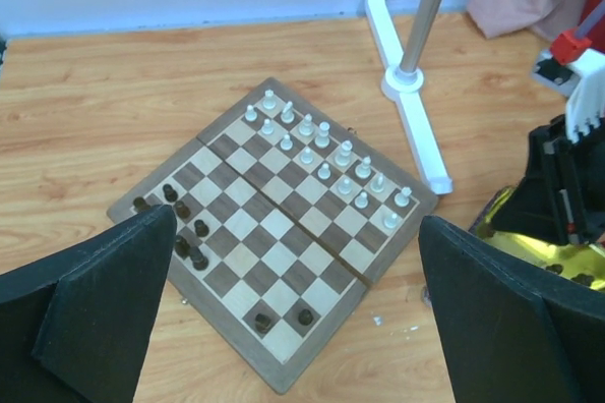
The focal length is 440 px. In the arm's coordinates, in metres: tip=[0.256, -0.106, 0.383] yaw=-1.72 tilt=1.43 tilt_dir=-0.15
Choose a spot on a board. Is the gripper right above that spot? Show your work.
Board: pixel (300, 249)
Going straight down, the gripper lands at: (284, 365)
Error right in the picture ≈ 0.013 m
Error up in the picture ≈ 0.122 m
Picture right, in the arm's axes = (cos(yaw), sin(yaw)) = (cos(-1.72), sin(-1.72)) = (-0.149, -0.989)
Picture up, in the arm's axes = (-sin(yaw), cos(yaw)) = (0.989, -0.149)
Move = error right · picture right + error up · picture up = 0.013 · (-0.149, -0.989) + 0.122 · (0.989, -0.149) = (0.119, -0.031) m
New position = tip + move = (0.256, -0.106) + (0.119, -0.031) = (0.375, -0.137) m
Distance to move = √(0.119² + (-0.031)²) = 0.123 m
Lined up (within 0.02 m)? 0.123 ≥ 0.02, so no
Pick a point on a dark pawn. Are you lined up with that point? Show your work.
Dark pawn: pixel (171, 191)
Going straight down, the gripper lands at: (284, 365)
Error right in the picture ≈ -0.139 m
Error up in the picture ≈ 0.180 m
Picture right, in the arm's axes = (cos(yaw), sin(yaw)) = (cos(-1.72), sin(-1.72)) = (-0.149, -0.989)
Picture up, in the arm's axes = (-sin(yaw), cos(yaw)) = (0.989, -0.149)
Move = error right · picture right + error up · picture up = -0.139 · (-0.149, -0.989) + 0.180 · (0.989, -0.149) = (0.199, 0.111) m
New position = tip + move = (0.256, -0.106) + (0.199, 0.111) = (0.455, 0.005) m
Distance to move = √(0.199² + 0.111²) = 0.228 m
Lined up (within 0.02 m)? 0.228 ≥ 0.02, so no
